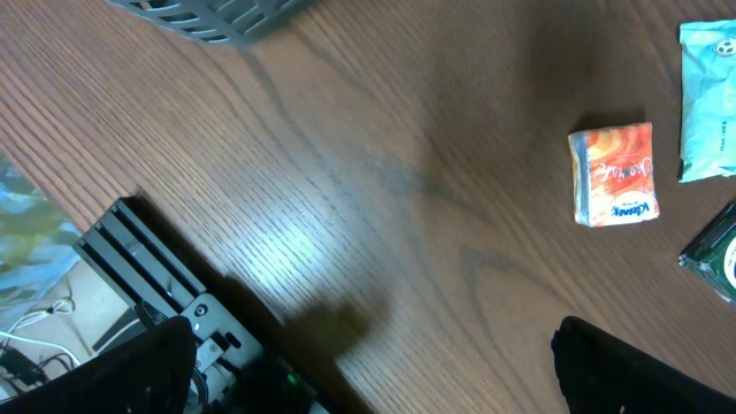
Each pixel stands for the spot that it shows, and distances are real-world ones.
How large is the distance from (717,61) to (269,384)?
42.0 cm

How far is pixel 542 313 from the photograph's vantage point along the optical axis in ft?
1.028

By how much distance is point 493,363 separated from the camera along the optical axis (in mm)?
318

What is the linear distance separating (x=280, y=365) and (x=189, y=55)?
0.877ft

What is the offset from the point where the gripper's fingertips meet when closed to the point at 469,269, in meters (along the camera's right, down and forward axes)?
(0.084, 0.018, 0.218)

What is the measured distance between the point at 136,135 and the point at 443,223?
10.77 inches

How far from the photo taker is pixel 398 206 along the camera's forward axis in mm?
313

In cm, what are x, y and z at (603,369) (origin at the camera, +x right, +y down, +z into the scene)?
(4.8, 3.3, 7.6)

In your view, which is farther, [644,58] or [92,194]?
[92,194]

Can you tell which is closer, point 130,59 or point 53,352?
point 130,59

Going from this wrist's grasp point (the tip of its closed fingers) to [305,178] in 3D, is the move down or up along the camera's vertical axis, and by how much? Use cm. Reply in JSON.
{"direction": "up", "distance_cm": 5.8}

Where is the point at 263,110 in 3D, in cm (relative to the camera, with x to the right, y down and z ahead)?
(-9.0, -8.1, 31.2)

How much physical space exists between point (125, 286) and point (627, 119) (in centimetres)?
43.8

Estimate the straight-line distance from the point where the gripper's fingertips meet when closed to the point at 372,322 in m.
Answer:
0.235

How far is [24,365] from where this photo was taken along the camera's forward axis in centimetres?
33.9

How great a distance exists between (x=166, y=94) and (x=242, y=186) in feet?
0.333

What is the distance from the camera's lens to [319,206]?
31.6 cm

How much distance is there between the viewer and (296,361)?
327 mm

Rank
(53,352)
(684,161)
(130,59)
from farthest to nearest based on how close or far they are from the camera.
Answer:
1. (53,352)
2. (130,59)
3. (684,161)

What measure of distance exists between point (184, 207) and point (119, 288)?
8.6 centimetres

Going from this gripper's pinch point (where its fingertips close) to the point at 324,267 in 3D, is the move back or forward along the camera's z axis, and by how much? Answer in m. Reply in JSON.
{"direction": "forward", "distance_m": 0.224}

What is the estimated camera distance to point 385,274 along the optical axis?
0.317m

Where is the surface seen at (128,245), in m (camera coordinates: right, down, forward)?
(-0.203, 0.032, 0.310)

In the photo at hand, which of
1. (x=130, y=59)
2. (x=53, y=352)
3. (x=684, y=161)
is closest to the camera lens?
(x=684, y=161)

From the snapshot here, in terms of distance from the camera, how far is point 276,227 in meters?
0.319

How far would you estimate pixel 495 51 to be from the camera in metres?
0.300
